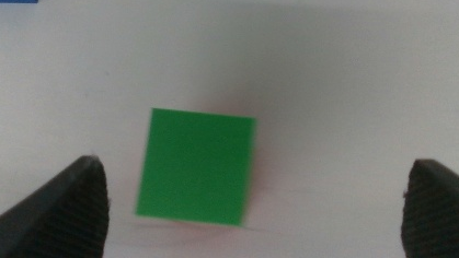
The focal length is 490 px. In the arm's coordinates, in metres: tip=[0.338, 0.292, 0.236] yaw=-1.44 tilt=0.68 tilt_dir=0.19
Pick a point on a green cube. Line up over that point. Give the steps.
Green cube: pixel (195, 183)
Spot straight below the gripper: (251, 214)
Offset right in the image ~ -0.026 m
Offset up in the image ~ 0.010 m
Image right, in the arm's axes = (cos(yaw), sin(yaw)) = (cos(-1.44), sin(-1.44)) = (0.130, -0.991)
Image up, in the arm's axes = (-sin(yaw), cos(yaw)) = (0.991, 0.130)
Move = offset right * image right + offset up * image up = -0.026 * (0.130, -0.991) + 0.010 * (0.991, 0.130) = (0.007, 0.027) m
Target = tip + move = (0.338, 0.292) + (0.007, 0.027) = (0.345, 0.319) m
Distance to move = sqrt(0.007**2 + 0.027**2) = 0.028 m
Lined up before the move (within 0.02 m)? 0.028 >= 0.02, so no
